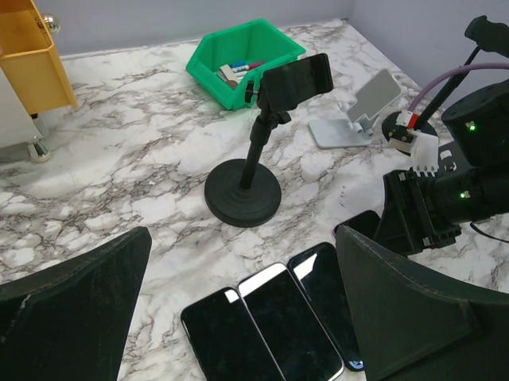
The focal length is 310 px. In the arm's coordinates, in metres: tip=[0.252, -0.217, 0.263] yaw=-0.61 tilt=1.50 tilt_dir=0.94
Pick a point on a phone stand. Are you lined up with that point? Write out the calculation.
Phone stand: at (242, 190)
Spot straight below the gripper: (207, 337)
Gap right in the picture ~ 0.033 m
Gap up in the picture ~ 0.192 m
Picture right, in the arm's axes = (cos(yaw), sin(yaw)) = (cos(-0.61), sin(-0.61)) = (0.820, -0.573)
Picture up, in the arm's axes = (-sin(yaw), cos(yaw)) = (0.573, 0.820)
Move = gap right * picture right + gap up * picture up = 0.033 * (0.820, -0.573) + 0.192 * (0.573, 0.820) = (0.137, 0.139) m
New position = tip + move = (0.252, -0.217) + (0.137, 0.139) = (0.389, -0.078) m
Length of the move = sqrt(0.137**2 + 0.139**2) = 0.195 m
Lined up (within 0.02 m)? 0.195 >= 0.02, so no
